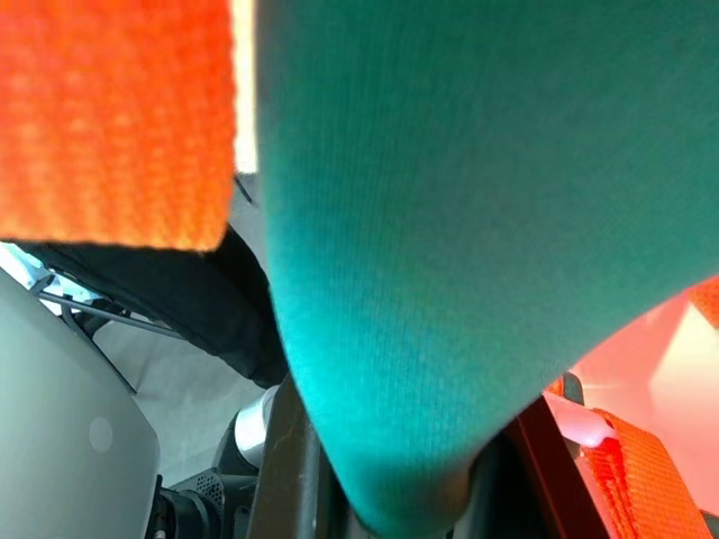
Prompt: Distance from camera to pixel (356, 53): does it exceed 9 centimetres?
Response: no

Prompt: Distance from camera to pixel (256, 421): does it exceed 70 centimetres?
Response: no

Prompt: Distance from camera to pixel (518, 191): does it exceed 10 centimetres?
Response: no

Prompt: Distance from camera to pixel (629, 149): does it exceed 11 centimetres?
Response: no

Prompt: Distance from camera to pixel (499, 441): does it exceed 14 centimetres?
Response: no

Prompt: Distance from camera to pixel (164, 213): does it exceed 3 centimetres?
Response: yes

